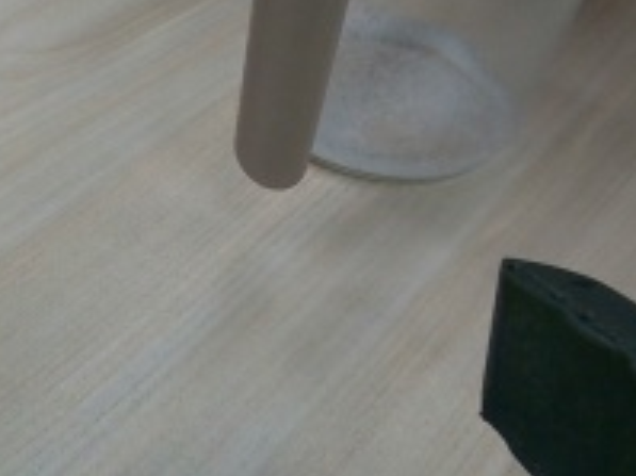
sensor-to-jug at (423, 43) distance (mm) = 163
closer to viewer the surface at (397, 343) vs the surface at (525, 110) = surface at (397, 343)
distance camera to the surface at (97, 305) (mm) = 155
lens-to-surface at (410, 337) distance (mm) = 165
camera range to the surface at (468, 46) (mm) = 165
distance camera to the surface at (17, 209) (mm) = 169
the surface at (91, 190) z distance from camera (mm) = 178
